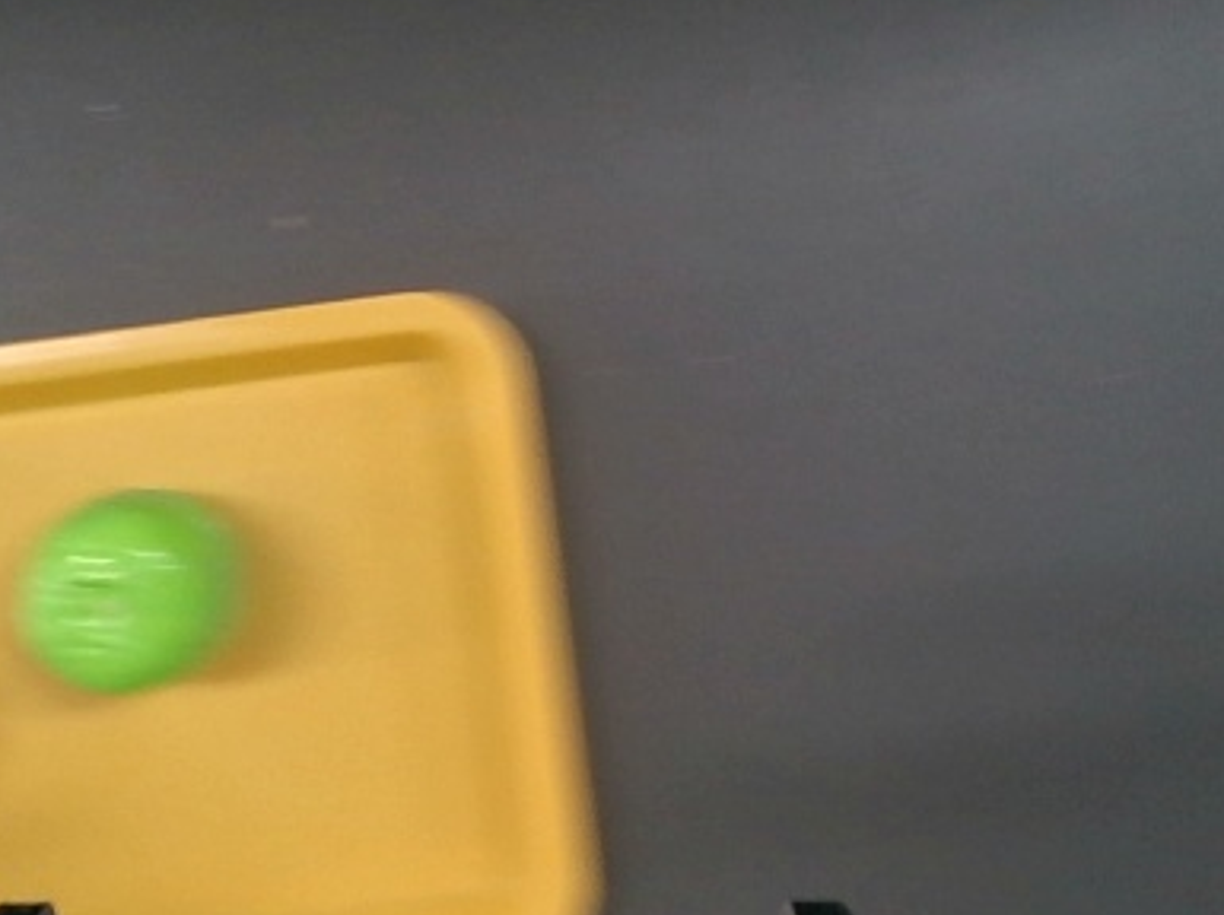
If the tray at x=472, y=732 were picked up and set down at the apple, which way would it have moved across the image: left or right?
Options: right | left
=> left
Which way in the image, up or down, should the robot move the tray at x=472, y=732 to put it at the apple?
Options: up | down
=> up
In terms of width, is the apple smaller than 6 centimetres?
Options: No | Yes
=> No
